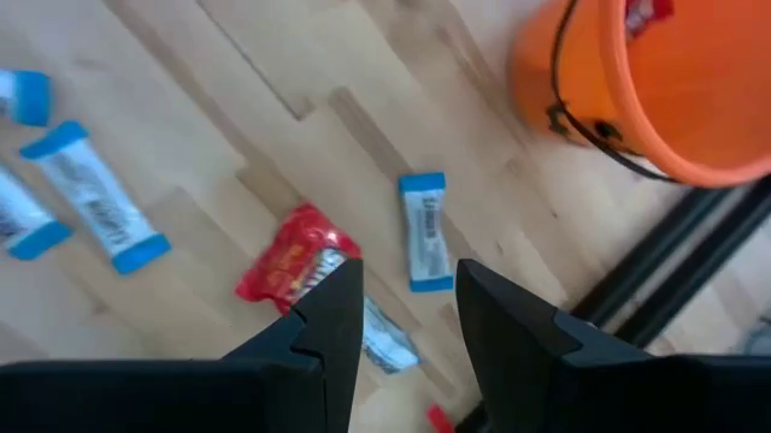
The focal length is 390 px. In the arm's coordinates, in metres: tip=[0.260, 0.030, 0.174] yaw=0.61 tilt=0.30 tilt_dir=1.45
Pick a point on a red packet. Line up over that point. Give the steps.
Red packet: pixel (311, 247)
Spot straight below the gripper: (347, 203)
Error right in the image ≈ -0.027 m
Error up in the image ≈ -0.028 m
Image right, in the arm's axes = (cos(yaw), sin(yaw)) = (cos(0.61), sin(0.61)) = (0.820, 0.573)
Image up, in the arm's axes = (-sin(yaw), cos(yaw)) = (-0.573, 0.820)
Move = error right × image right + error up × image up = -0.027 × (0.820, 0.573) + (-0.028) × (-0.573, 0.820) = (-0.006, -0.038) m
New position = tip + move = (0.260, 0.030) + (-0.006, -0.038) = (0.254, -0.008) m
Distance to move = √((-0.006)² + (-0.038)²) = 0.038 m
Lined up before moving (within 0.02 m)? 0.038 ≥ 0.02, so no
